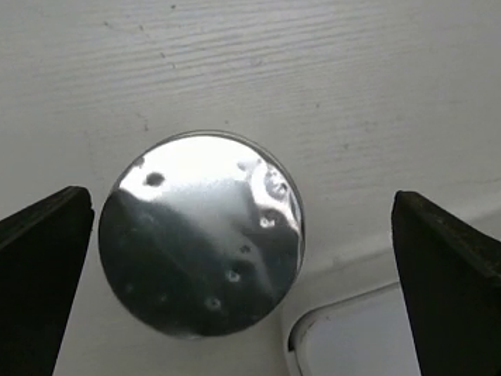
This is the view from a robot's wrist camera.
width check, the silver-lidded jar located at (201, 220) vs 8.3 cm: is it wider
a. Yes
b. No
b. No
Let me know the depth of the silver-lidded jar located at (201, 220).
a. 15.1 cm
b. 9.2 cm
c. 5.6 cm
a. 15.1 cm
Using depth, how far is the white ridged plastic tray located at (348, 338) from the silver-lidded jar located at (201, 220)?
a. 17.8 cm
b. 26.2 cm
a. 17.8 cm
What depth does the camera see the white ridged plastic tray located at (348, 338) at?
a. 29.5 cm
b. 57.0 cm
a. 29.5 cm
